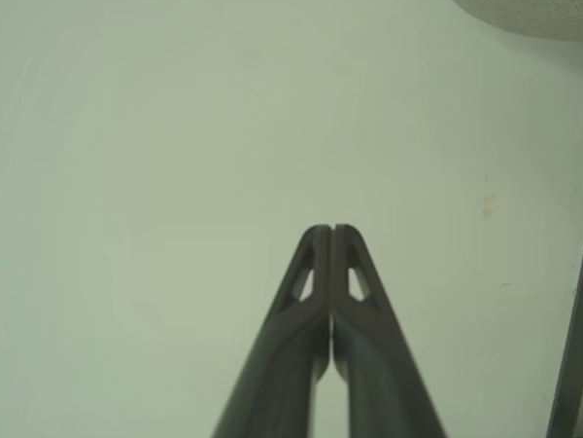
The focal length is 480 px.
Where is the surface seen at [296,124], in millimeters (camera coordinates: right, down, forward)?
(7, -111, 564)

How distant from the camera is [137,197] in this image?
0.597 metres

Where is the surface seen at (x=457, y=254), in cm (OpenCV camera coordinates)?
(23.1, 5.0, 64.2)

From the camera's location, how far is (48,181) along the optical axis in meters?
0.582

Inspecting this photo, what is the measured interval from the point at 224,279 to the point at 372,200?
22.2 cm

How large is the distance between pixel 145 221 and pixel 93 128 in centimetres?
12.1

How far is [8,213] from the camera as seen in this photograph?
1.950 feet

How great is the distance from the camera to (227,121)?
56.1 centimetres

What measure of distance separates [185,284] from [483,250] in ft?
1.341

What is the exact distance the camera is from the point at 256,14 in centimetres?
51.4

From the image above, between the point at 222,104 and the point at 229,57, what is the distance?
2.03 inches

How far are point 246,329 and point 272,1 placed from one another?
0.415 meters

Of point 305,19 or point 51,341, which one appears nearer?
point 305,19

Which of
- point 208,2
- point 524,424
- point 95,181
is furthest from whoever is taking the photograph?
point 524,424

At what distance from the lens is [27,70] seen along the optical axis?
0.532m

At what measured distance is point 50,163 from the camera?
0.574m

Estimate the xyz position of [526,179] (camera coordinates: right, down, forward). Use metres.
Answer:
(0.310, -0.053, 0.599)

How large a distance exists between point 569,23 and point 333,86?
0.288 meters

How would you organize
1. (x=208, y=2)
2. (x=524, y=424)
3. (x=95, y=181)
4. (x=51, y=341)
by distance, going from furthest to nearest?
1. (x=524, y=424)
2. (x=51, y=341)
3. (x=95, y=181)
4. (x=208, y=2)

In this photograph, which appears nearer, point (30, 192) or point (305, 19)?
point (305, 19)

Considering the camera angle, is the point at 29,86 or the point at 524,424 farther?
the point at 524,424

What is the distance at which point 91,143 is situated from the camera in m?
0.568

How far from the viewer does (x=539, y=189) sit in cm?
60.5
